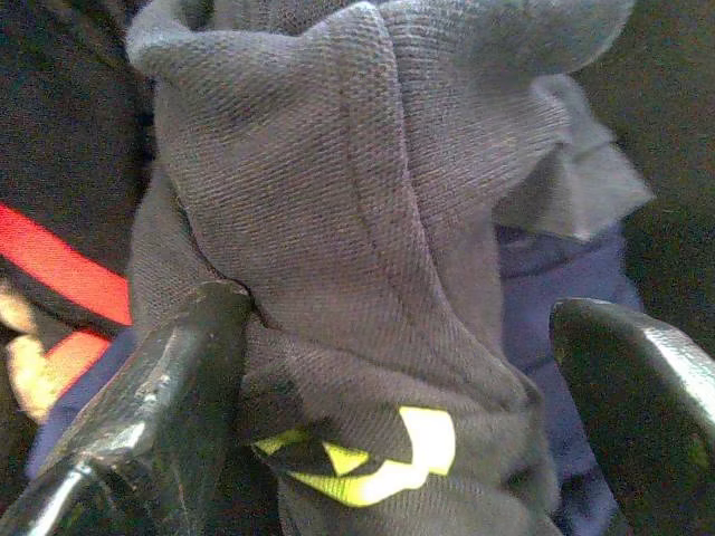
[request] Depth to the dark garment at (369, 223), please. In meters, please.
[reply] 0.082 m
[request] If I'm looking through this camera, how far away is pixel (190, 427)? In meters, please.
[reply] 0.066 m
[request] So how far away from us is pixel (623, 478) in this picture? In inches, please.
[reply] 3.0 in
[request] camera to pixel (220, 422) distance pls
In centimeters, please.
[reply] 7.8 cm
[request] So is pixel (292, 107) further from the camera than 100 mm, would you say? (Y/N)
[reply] N
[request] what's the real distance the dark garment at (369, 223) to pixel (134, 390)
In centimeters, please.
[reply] 4.5 cm
